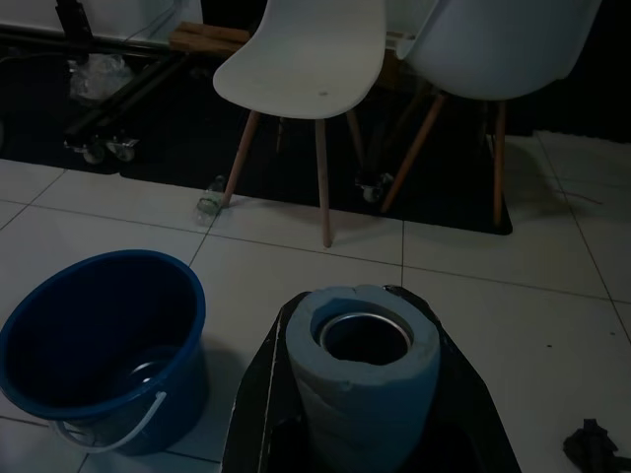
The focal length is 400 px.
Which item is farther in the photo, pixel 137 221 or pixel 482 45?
pixel 137 221

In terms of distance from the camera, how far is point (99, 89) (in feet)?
5.397

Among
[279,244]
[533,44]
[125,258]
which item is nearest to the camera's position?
[125,258]

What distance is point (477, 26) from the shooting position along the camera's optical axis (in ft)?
2.941

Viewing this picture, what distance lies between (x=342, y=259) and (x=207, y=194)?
46.4 cm

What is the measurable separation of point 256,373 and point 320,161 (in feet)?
3.353

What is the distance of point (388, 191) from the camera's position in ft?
4.312

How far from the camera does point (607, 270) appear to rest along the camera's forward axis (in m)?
1.153

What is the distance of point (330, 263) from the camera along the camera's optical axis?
1.118 metres

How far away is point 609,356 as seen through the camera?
95.6 cm

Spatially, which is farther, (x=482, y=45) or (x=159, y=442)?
(x=482, y=45)

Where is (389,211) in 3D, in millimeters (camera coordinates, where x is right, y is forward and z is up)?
(243, 1287, 74)

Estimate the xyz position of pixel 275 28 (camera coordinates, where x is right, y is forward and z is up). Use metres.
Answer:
(-0.109, 1.135, 0.586)

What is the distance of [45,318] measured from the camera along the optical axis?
0.693 m

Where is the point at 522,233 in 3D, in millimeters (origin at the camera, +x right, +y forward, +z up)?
(649, 1248, 5)

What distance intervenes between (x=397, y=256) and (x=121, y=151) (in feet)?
3.231

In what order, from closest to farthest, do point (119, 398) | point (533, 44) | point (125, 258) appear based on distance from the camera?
1. point (119, 398)
2. point (125, 258)
3. point (533, 44)

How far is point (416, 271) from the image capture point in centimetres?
111.2

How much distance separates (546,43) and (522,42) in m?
0.058

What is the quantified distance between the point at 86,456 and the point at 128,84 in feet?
4.168

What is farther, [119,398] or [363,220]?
[363,220]

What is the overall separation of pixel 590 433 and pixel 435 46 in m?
0.892

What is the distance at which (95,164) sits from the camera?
1.384m
